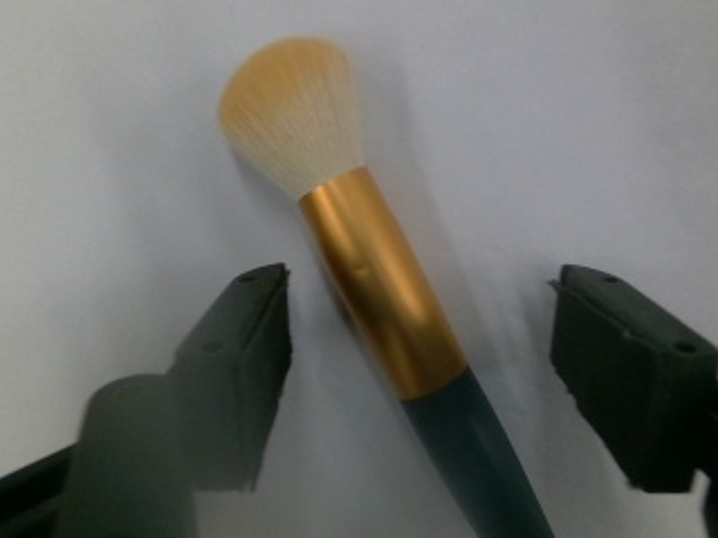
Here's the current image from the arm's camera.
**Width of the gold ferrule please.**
17 mm

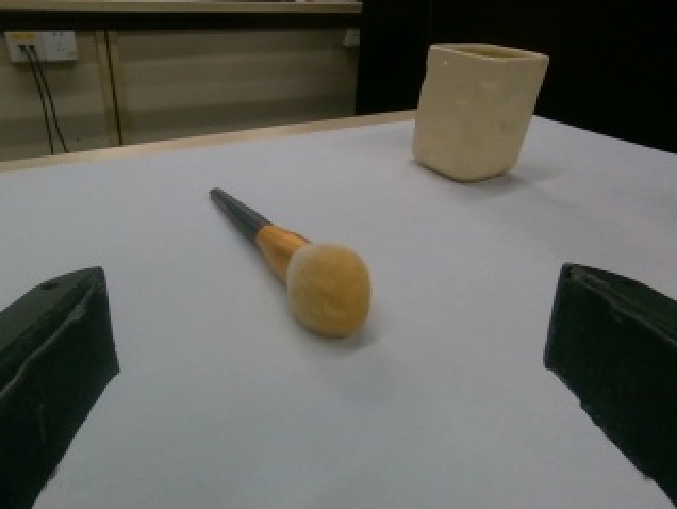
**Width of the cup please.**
98 mm

